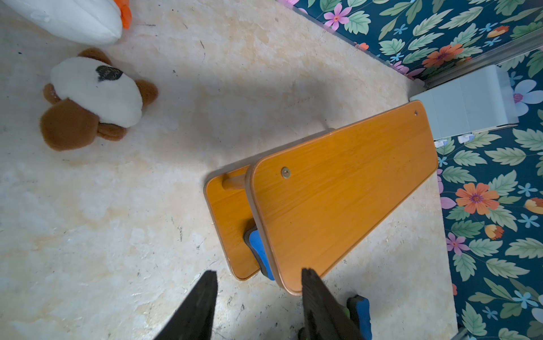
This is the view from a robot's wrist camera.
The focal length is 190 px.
### Estimate the camera's range to the spot at pixel (x=229, y=114). Tell me briefly.
It's about 28.5 centimetres away.

### Which has the larger depth value, the spot at pixel (x=85, y=209) or the spot at pixel (x=259, y=223)? Tell me briefly.
The farther one is the spot at pixel (x=85, y=209).

### Kindly provide the distance between the spot at pixel (x=259, y=223) and the spot at pixel (x=229, y=114). Tell me briefly.
Around 19.9 centimetres.

